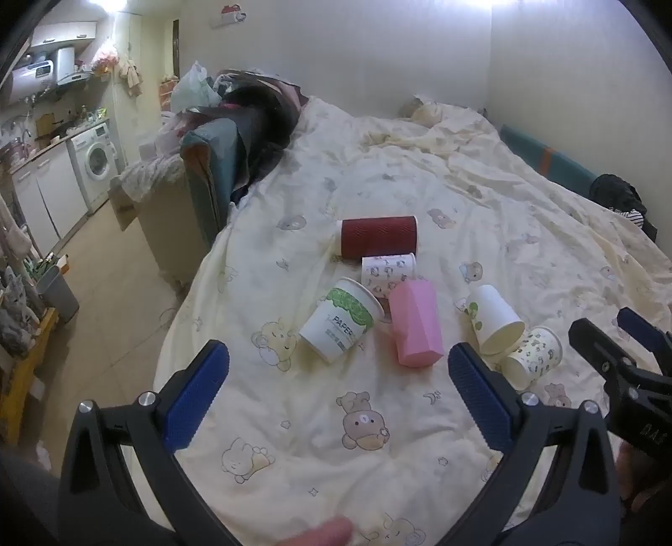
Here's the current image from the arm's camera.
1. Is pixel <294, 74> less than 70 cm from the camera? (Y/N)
N
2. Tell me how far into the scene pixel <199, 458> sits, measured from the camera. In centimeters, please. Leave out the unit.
16.1
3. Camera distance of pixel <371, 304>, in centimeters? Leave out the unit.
28.3
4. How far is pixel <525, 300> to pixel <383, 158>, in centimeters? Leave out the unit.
71.0
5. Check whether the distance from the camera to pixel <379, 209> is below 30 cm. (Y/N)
N
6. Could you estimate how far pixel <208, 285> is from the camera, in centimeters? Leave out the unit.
30.6
